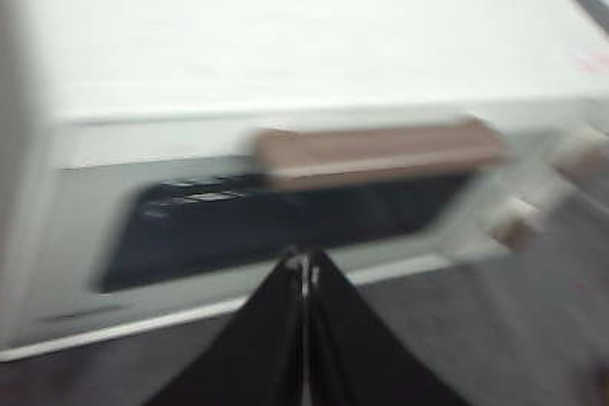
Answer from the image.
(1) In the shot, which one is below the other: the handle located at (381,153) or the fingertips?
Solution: the fingertips
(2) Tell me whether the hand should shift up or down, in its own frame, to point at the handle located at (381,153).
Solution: down
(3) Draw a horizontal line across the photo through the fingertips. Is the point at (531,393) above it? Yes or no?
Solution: no
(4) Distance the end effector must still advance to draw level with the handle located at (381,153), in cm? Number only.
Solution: 16.9
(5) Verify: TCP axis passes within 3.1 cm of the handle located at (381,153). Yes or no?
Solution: no
